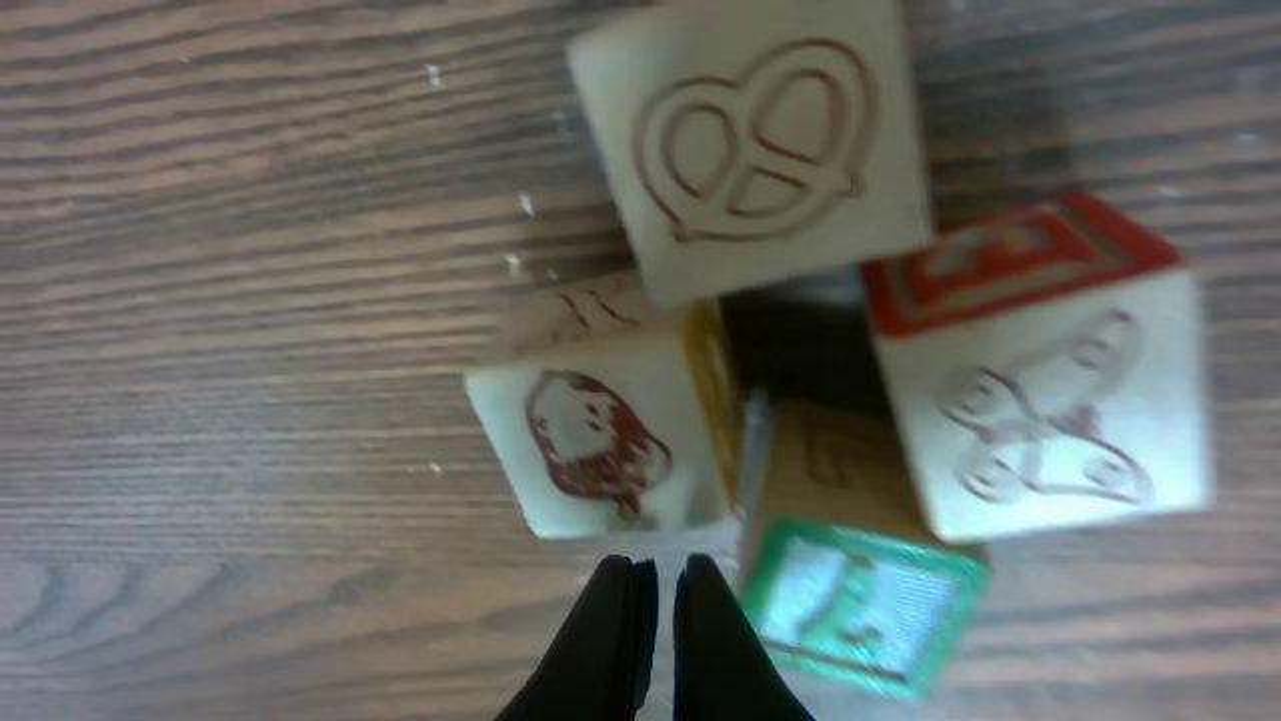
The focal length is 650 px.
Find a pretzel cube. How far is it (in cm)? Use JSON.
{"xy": [751, 141], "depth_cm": 6.3}
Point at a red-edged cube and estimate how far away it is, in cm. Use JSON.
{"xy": [1041, 381], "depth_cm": 6.9}
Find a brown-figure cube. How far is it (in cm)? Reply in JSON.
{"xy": [591, 439], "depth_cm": 8.5}
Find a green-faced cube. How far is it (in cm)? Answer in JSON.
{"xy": [861, 599], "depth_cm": 8.8}
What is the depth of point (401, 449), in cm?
13.4
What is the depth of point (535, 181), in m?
0.101
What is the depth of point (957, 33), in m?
0.081
